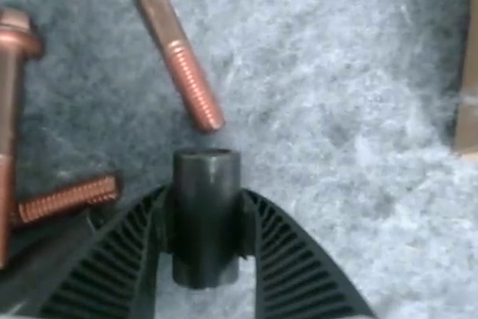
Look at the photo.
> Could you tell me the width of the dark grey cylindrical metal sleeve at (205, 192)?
About 18 mm across.
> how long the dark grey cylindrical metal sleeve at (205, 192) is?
My estimate is 35 mm.
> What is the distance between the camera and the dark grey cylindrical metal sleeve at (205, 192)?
Depth: 110 mm.
